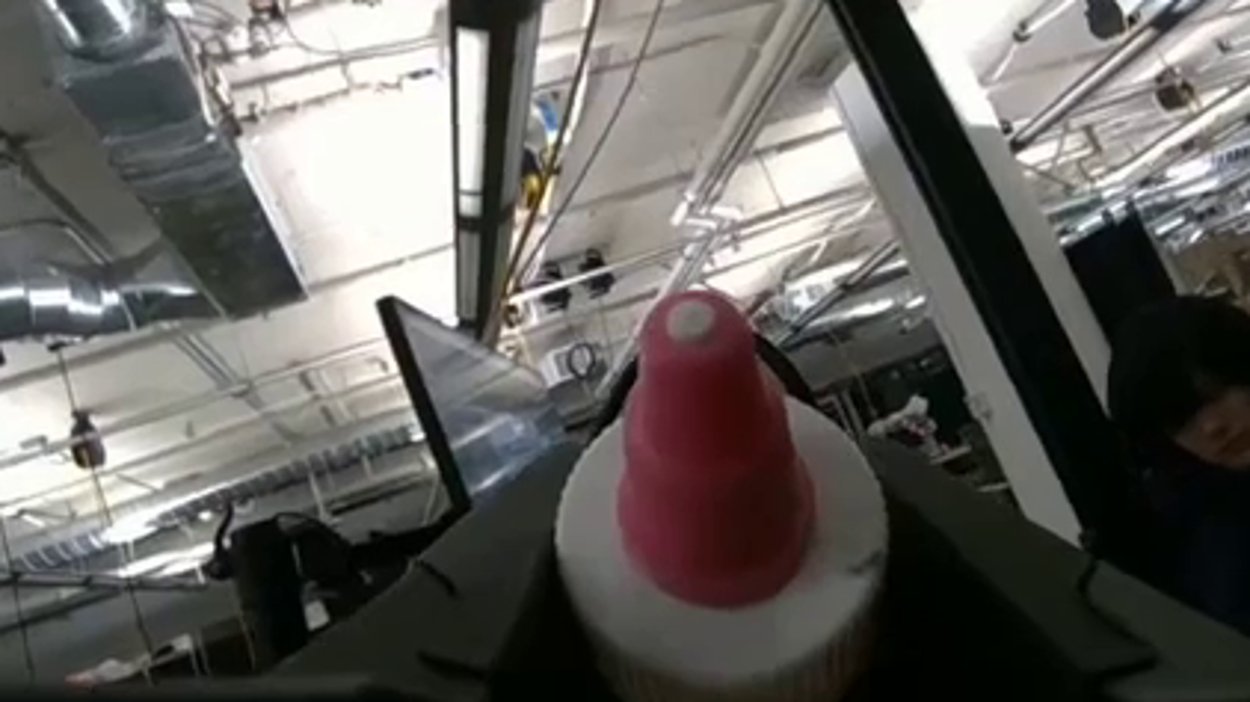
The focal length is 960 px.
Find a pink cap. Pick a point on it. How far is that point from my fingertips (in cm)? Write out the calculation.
Where the fingertips would meet: pixel (731, 479), depth ~ 11.0 cm
Pink cap: pixel (715, 484), depth ~ 7.0 cm
Ahead = object depth - fingertip depth = 7.0 - 11.0 = -4.0 cm
Right of the fingertips ~ -0.5 cm
Down from the fingertips ~ -0.6 cm
Distance = sqrt(ahead**2 + right**2 + down**2) = sqrt((-4.0)**2 + (-0.5)**2 + (-0.6)**2) = 4.1 cm
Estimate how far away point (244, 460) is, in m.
5.126
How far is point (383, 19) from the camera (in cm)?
296.7
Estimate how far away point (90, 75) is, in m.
2.236
